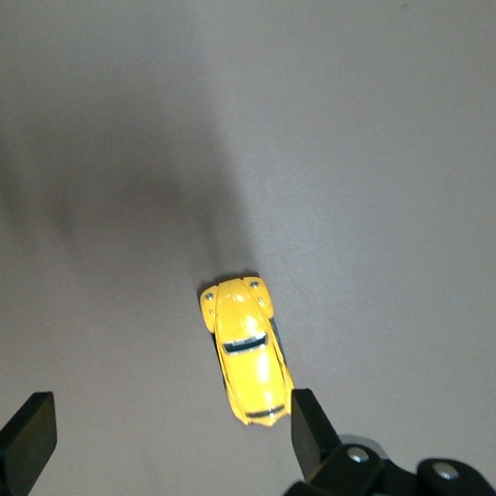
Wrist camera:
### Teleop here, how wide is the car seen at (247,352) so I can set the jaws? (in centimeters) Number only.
4

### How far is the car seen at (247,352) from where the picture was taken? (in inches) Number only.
10

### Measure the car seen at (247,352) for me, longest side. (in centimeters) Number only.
10

